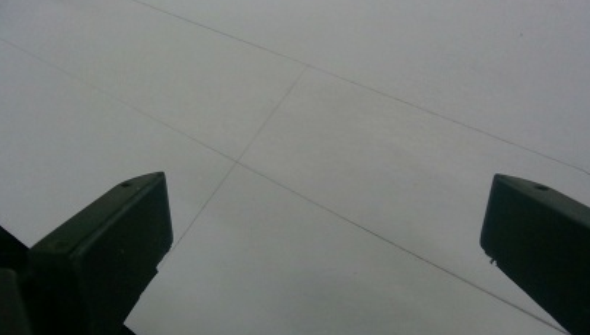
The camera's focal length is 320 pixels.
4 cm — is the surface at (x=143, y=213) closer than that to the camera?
No
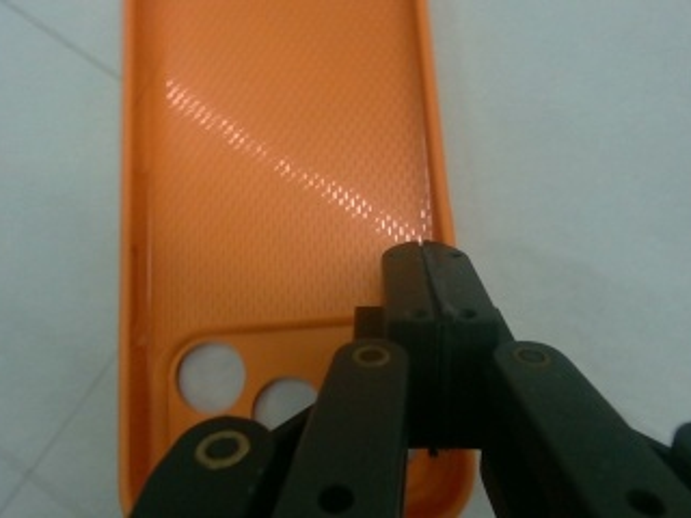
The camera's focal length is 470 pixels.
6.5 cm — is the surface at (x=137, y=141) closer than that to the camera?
No
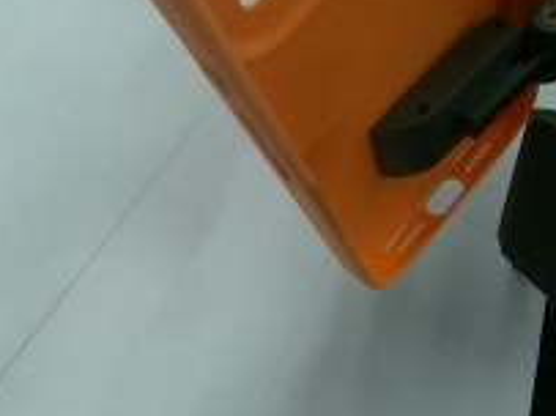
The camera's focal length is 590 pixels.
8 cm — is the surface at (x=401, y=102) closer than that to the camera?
No
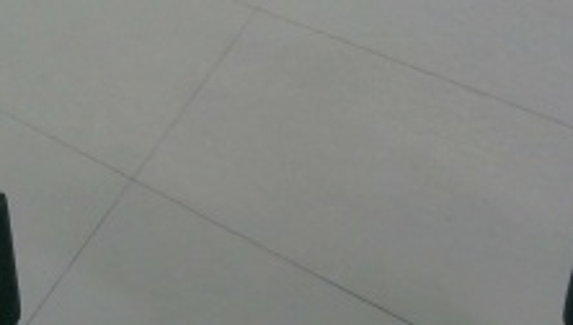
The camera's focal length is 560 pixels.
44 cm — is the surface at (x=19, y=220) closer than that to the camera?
Yes
